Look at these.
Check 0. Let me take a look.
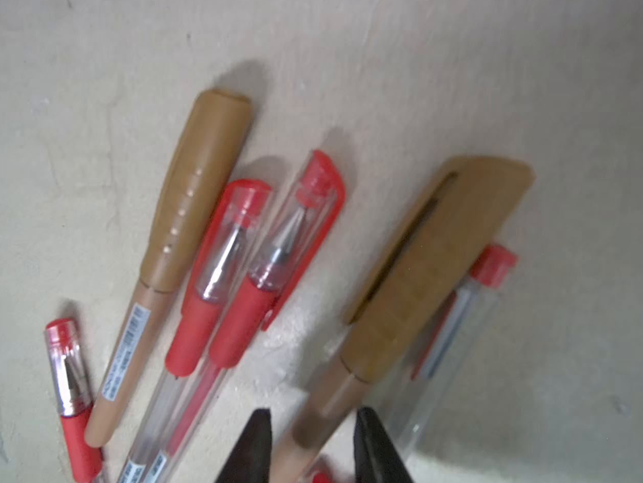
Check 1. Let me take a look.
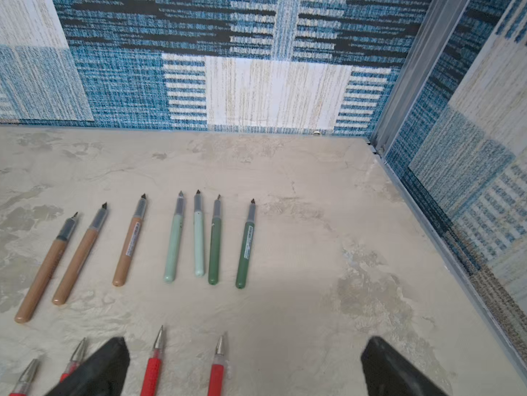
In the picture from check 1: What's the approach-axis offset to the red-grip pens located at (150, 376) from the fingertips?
5.9 centimeters
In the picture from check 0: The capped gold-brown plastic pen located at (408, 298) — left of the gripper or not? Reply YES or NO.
NO
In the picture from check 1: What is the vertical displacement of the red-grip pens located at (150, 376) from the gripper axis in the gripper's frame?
10.7 centimeters down
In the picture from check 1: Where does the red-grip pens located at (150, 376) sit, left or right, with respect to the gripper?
left
